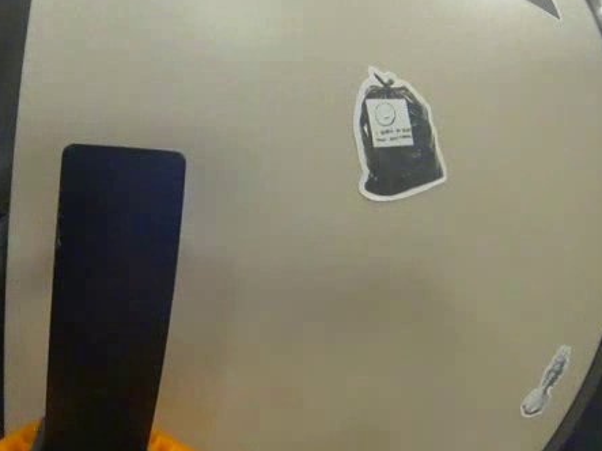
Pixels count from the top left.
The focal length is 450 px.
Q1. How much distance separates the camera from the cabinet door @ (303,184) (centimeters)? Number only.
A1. 16.4

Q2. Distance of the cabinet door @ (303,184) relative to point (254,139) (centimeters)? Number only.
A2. 2.6

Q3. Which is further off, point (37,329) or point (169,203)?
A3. point (37,329)

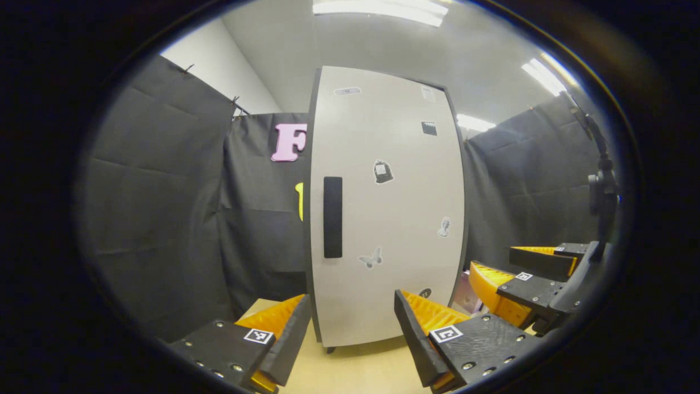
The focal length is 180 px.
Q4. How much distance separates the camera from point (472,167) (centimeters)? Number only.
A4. 108.4

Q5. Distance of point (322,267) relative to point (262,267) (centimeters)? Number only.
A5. 77.2

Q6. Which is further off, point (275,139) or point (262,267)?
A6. point (275,139)

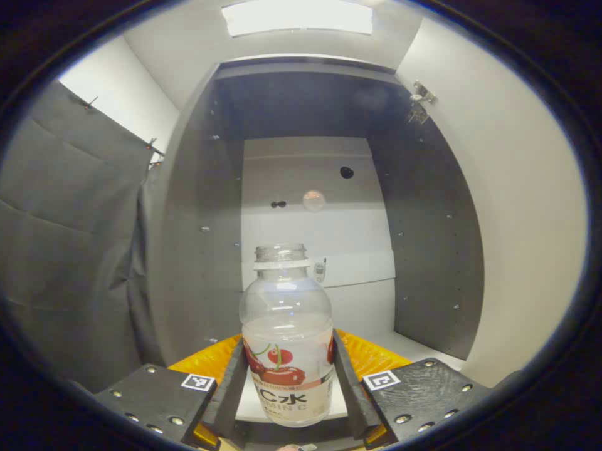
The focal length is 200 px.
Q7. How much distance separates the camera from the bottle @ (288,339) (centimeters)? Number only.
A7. 9.6

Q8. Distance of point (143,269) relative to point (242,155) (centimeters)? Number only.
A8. 75.4

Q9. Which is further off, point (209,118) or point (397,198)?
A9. point (397,198)

